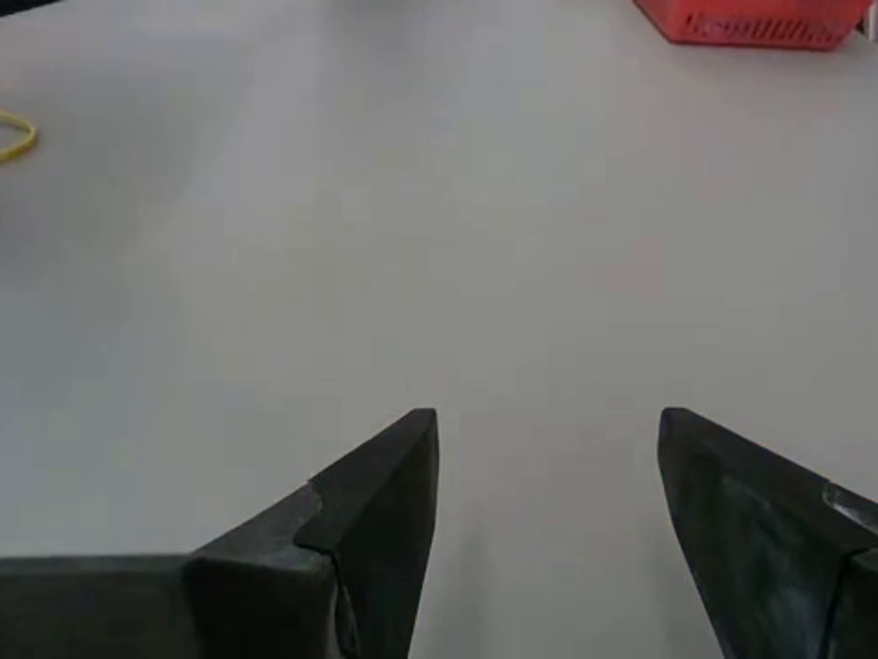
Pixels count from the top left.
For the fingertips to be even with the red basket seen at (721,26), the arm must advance 0.32 meters.
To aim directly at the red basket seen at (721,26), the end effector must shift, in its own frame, up.
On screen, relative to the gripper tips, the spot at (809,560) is lower.
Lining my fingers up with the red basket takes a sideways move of 0.13 meters right.
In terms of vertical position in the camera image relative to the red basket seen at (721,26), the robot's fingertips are further down.
